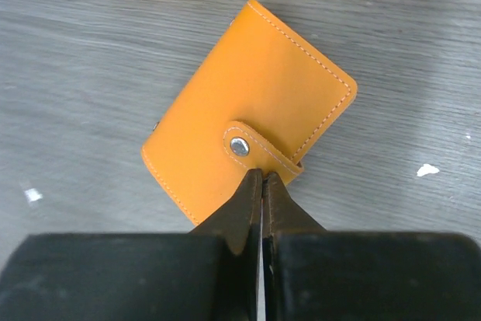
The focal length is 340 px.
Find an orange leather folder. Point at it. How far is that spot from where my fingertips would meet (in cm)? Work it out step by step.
Where the fingertips would meet: at (261, 179), depth ≈ 14.9 cm
Orange leather folder: at (254, 103), depth ≈ 15.2 cm
Ahead = object depth - fingertip depth = 15.2 - 14.9 = 0.3 cm
Right of the fingertips ≈ -0.3 cm
Down from the fingertips ≈ -3.4 cm
Total distance = √(ahead² + right² + down²) = √(0.3² + (-0.3)² + (-3.4)²) = 3.4 cm
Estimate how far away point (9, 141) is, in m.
0.253
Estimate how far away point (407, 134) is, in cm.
18.4
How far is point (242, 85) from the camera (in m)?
0.154
